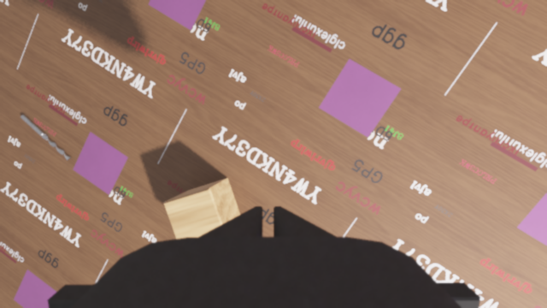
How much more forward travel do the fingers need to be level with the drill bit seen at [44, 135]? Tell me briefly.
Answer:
Looks like 183 millimeters.
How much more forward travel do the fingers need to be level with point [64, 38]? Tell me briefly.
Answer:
Looks like 187 millimeters.
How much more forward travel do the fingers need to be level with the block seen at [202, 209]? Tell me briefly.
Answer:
Looks like 96 millimeters.
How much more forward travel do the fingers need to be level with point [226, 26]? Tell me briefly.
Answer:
Looks like 153 millimeters.
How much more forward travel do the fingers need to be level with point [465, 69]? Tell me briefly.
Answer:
Looks like 110 millimeters.
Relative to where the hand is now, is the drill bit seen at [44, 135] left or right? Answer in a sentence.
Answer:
Pretty sure it's left.
